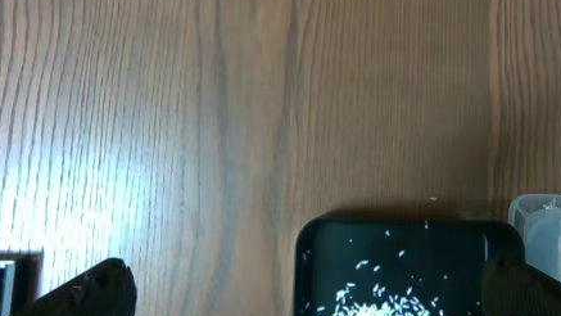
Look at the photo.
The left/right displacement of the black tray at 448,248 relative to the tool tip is 12.8 centimeters right.
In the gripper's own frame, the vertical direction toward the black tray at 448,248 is down.
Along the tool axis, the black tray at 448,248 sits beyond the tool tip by 21.6 centimeters.
